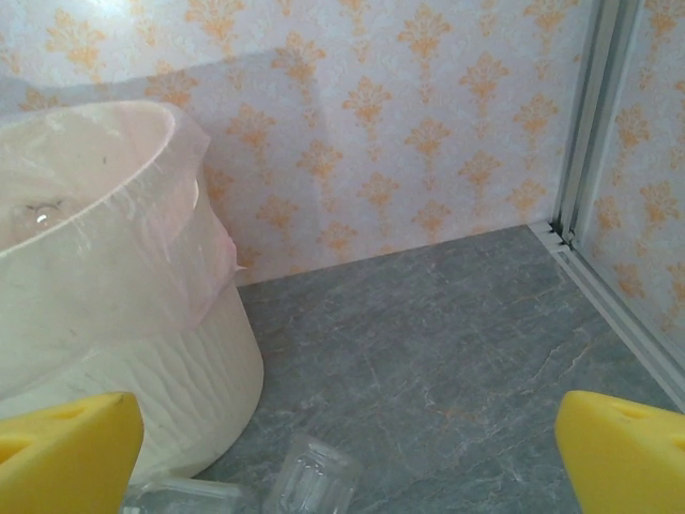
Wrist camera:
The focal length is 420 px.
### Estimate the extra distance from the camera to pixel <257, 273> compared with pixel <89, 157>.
202 mm

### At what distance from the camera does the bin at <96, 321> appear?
257 mm

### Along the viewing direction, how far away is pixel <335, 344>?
509 mm

